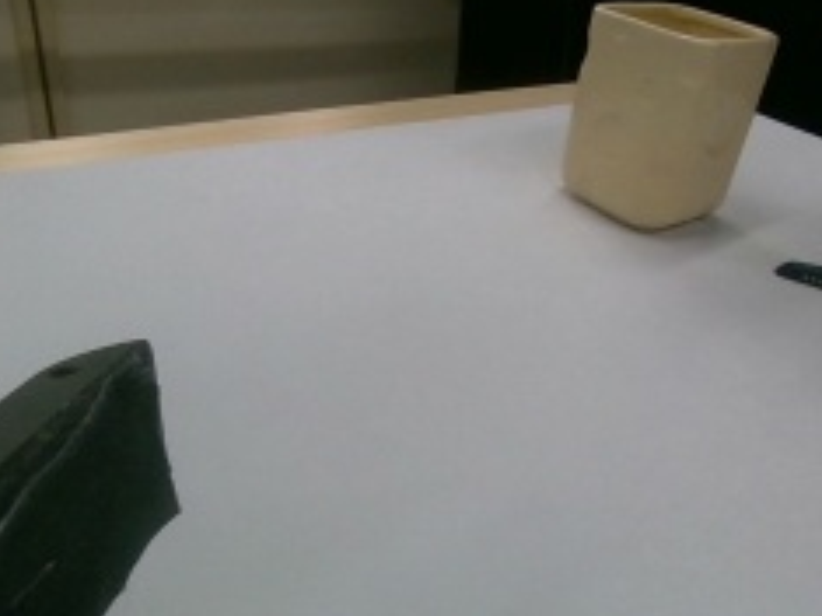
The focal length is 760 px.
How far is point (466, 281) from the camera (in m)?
0.364
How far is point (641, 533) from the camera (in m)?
0.241
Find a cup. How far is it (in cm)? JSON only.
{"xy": [676, 64], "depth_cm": 38.1}
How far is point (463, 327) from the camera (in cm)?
32.8
